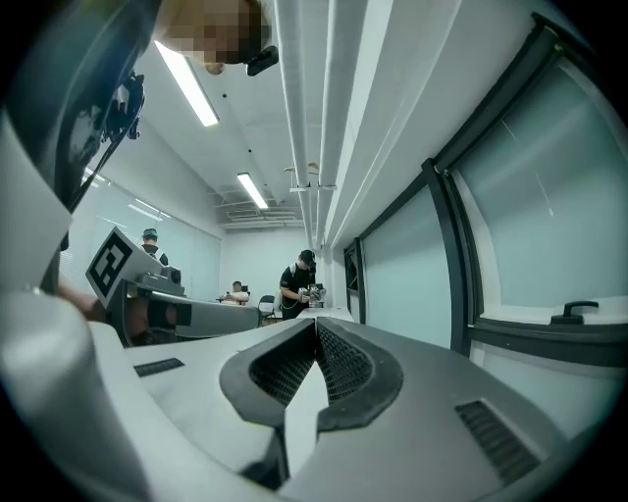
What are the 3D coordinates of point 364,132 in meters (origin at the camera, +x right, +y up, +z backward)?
(0.296, 0.693, -0.738)

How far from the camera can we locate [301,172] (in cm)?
110.6

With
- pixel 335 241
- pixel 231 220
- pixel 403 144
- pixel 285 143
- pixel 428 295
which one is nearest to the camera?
pixel 403 144

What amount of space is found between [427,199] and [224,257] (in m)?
4.88

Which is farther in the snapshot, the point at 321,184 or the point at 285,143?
the point at 285,143

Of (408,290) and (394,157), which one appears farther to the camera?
(408,290)

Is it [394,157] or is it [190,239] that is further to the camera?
[190,239]

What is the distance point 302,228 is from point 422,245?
3.63 m

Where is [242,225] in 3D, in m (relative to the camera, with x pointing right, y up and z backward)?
(-2.126, 0.639, -4.075)

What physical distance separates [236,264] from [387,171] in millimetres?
4384

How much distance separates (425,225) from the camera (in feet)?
2.71

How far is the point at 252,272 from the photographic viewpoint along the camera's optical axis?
400.0 cm

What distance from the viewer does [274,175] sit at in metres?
2.67

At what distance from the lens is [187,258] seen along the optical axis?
289.5cm

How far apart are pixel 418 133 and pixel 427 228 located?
22.35 inches

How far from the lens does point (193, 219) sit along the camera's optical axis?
3014 millimetres

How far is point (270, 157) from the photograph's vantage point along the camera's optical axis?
2233mm

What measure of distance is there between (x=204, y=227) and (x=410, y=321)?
4.56 m

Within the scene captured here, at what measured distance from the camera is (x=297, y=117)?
64.2 centimetres

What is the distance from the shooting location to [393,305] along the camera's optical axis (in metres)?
1.26

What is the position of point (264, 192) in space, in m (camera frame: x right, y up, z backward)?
(-1.216, 1.319, -3.323)

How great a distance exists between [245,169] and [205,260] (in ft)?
8.68

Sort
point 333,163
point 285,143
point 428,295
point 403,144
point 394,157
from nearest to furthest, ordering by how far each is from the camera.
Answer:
point 403,144
point 394,157
point 428,295
point 333,163
point 285,143
